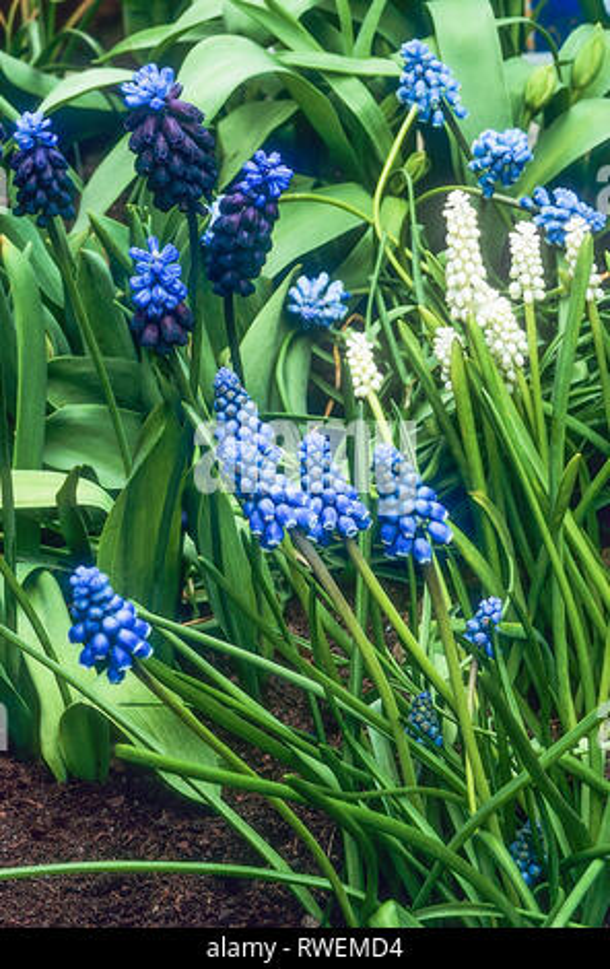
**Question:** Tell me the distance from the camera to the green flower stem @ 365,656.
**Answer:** 549 mm.

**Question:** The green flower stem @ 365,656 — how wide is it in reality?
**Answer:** 3 mm.

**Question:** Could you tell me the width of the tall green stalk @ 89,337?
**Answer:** 3 mm.

